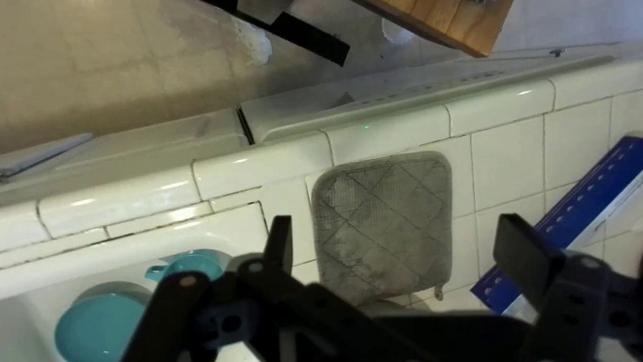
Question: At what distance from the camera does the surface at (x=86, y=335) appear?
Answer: about 0.557 meters

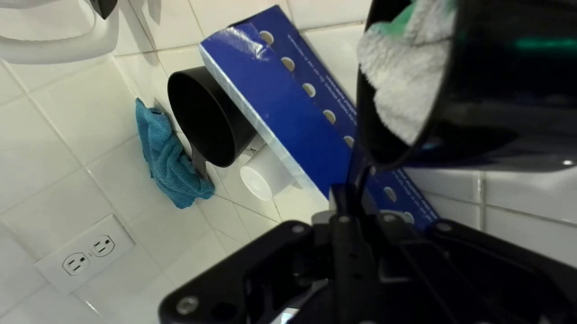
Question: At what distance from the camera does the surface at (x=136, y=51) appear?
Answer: about 0.405 meters

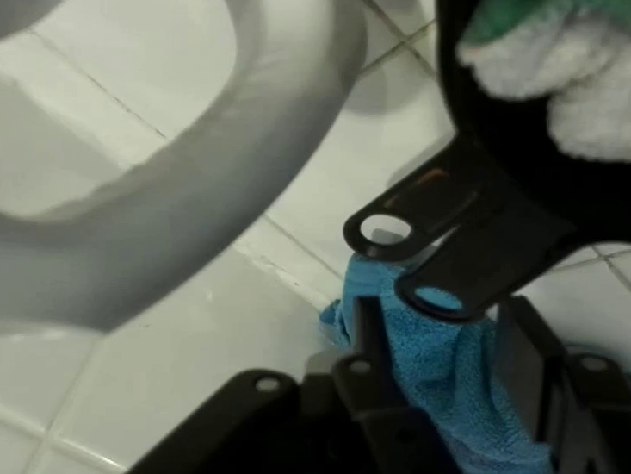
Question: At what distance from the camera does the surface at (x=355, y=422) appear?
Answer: about 0.103 meters

